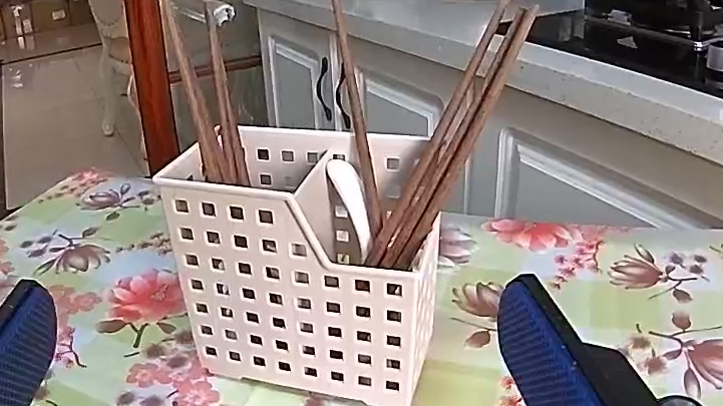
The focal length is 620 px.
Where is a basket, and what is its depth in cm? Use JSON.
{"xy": [281, 314], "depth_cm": 34.1}
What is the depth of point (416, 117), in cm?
97.5
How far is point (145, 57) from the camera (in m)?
1.538
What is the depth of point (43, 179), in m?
2.500
